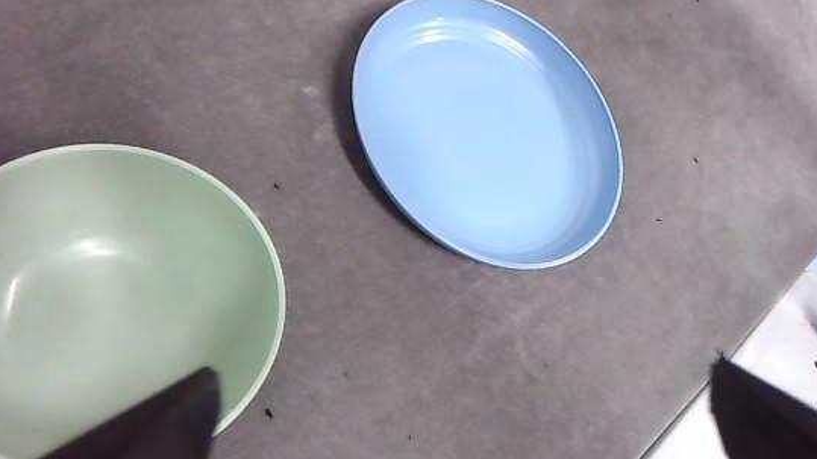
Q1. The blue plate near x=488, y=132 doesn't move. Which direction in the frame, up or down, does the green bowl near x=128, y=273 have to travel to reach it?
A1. Up

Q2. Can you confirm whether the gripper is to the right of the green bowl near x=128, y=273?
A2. Yes

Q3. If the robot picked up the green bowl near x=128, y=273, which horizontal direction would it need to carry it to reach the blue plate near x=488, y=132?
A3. Right

